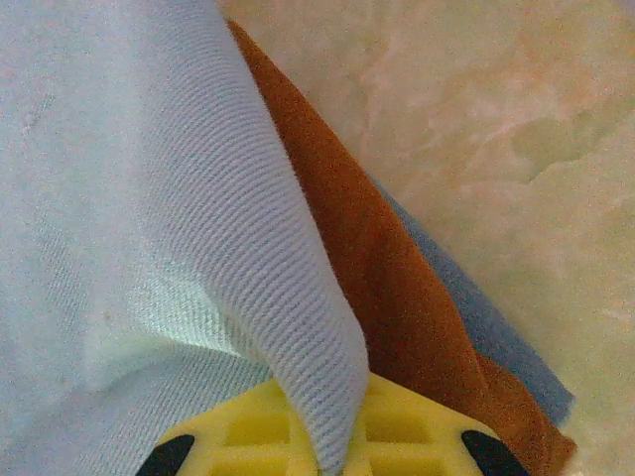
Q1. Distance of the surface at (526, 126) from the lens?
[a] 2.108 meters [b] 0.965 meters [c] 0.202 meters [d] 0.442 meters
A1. c

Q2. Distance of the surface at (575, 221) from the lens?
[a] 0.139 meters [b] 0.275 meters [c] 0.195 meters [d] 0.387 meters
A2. c

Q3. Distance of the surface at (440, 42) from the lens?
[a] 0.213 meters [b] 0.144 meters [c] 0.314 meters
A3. a

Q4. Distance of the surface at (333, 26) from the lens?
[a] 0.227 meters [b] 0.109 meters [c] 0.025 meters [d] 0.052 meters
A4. a

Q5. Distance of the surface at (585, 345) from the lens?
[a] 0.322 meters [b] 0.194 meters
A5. b

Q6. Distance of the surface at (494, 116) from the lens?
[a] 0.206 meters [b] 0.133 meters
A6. a

